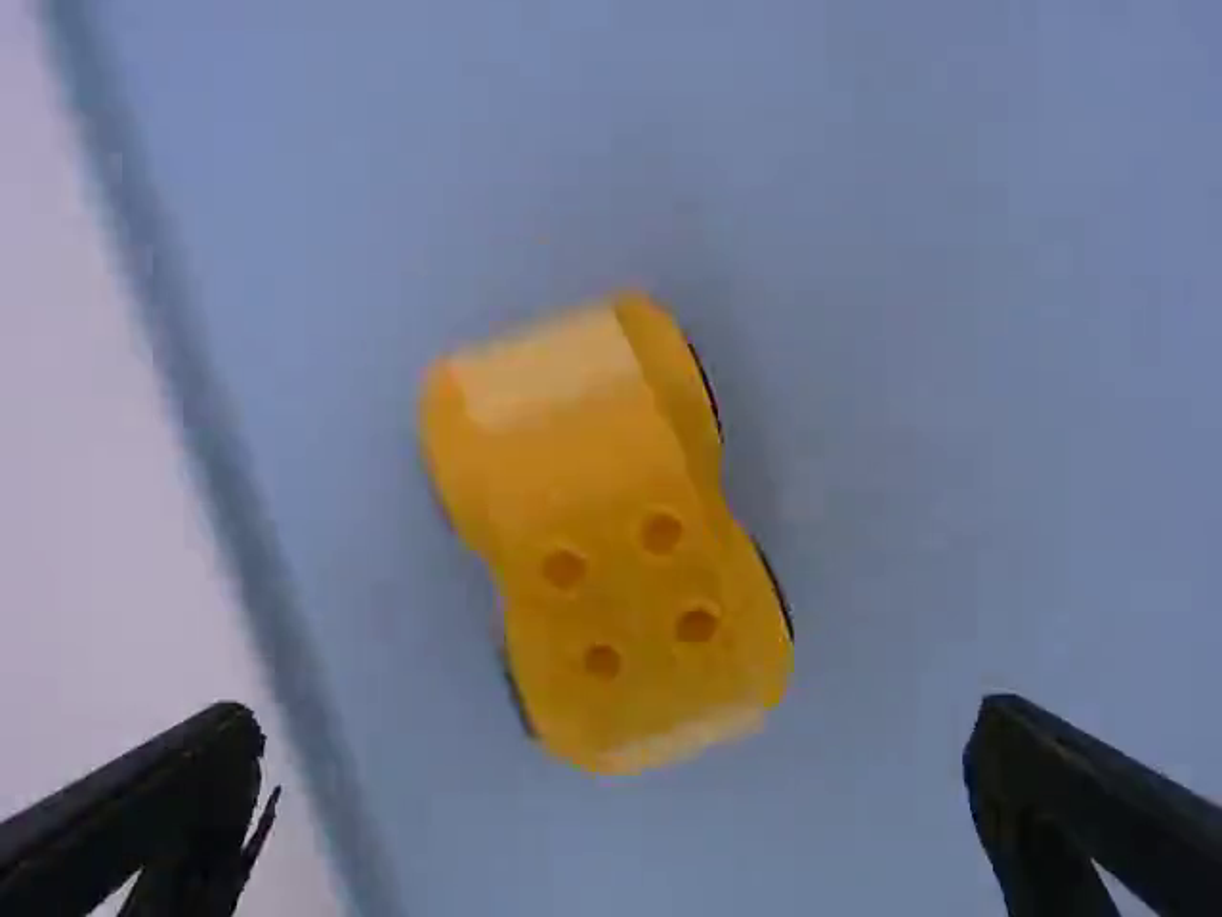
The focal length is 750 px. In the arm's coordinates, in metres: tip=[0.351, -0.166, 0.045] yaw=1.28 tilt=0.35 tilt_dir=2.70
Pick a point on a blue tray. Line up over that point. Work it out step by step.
Blue tray: at (927, 224)
Going straight down, the gripper lands at: (601, 580)
Offset right in the image ≈ 0.074 m
Offset up in the image ≈ 0.081 m
Image right, in the arm's axes = (cos(yaw), sin(yaw)) = (cos(1.28), sin(1.28)) = (0.287, 0.958)
Image up, in the arm's axes = (-sin(yaw), cos(yaw)) = (-0.958, 0.287)
Move = offset right × image right + offset up × image up = 0.074 × (0.287, 0.958) + 0.081 × (-0.958, 0.287) = (-0.056, 0.094) m
Target = tip + move = (0.351, -0.166) + (-0.056, 0.094) = (0.295, -0.072) m
Distance to move = √((-0.056)² + 0.094²) = 0.109 m
Lined up to begin with (within 0.02 m)? 0.109 ≥ 0.02, so no
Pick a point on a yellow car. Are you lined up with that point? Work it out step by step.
Yellow car: at (569, 430)
Going straight down, the gripper lands at: (601, 580)
Offset right in the image ≈ -0.006 m
Offset up in the image ≈ 0.039 m
Image right, in the arm's axes = (cos(yaw), sin(yaw)) = (cos(1.28), sin(1.28)) = (0.287, 0.958)
Image up, in the arm's axes = (-sin(yaw), cos(yaw)) = (-0.958, 0.287)
Move = offset right × image right + offset up × image up = -0.006 × (0.287, 0.958) + 0.039 × (-0.958, 0.287) = (-0.039, 0.005) m
Target = tip + move = (0.351, -0.166) + (-0.039, 0.005) = (0.312, -0.161) m
Distance to move = √((-0.039)² + 0.005²) = 0.039 m
Lined up (within 0.02 m)? 0.039 ≥ 0.02, so no
